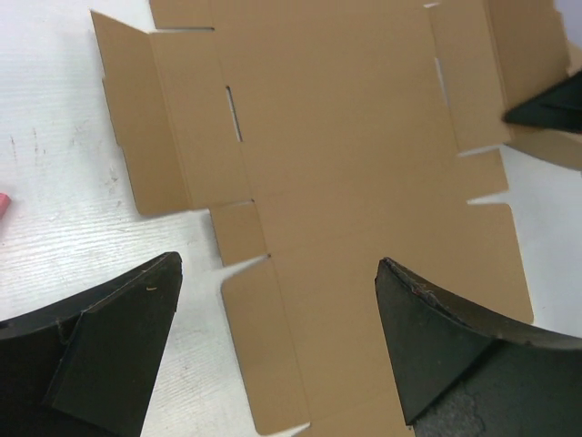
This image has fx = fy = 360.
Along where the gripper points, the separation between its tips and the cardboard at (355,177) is 223 millimetres.
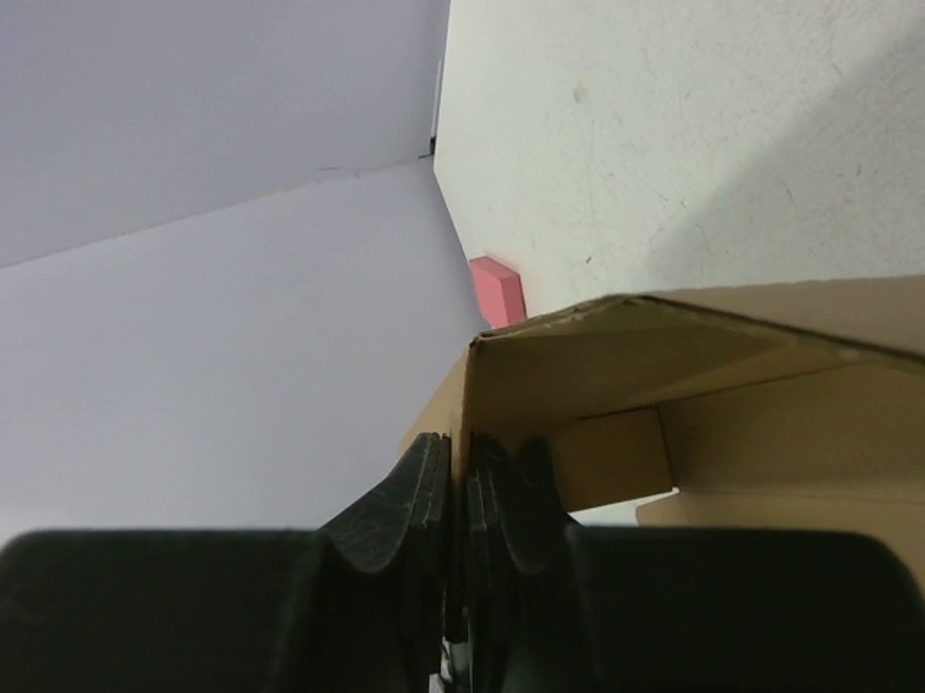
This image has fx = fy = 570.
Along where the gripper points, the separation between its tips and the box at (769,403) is 81 millimetres.
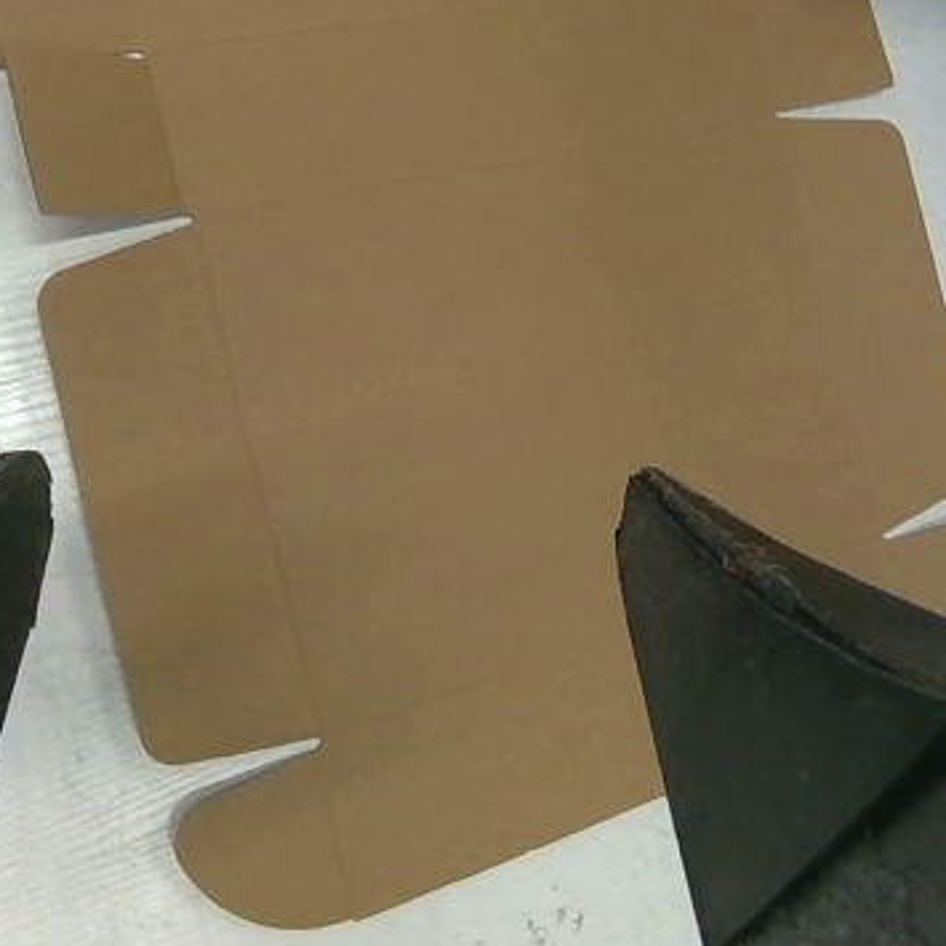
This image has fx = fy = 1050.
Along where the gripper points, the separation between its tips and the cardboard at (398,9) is 267 millimetres.
